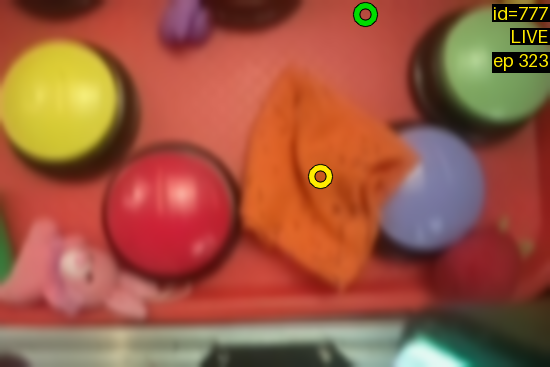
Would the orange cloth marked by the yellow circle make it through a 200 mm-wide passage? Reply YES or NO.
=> YES
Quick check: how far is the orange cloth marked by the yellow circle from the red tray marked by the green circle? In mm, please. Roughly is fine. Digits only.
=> 123
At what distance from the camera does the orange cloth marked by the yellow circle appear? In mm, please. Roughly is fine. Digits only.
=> 261
